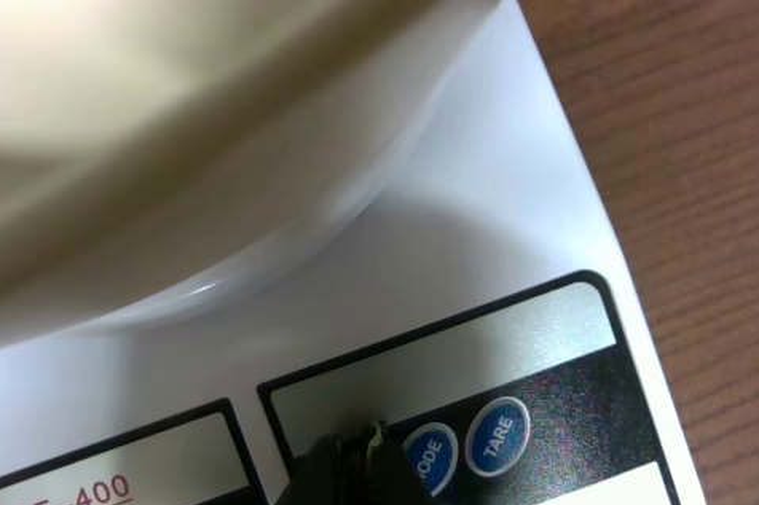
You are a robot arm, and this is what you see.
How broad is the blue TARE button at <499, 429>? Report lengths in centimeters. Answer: The blue TARE button at <499, 429>: about 1.1 centimetres.
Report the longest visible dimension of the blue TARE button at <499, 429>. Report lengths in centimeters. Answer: Looks like 1.6 centimetres.
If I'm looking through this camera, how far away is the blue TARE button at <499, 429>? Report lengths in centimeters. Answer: Estimated at 9.7 centimetres.
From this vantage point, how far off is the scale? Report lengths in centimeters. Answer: Roughly 9.6 centimetres.
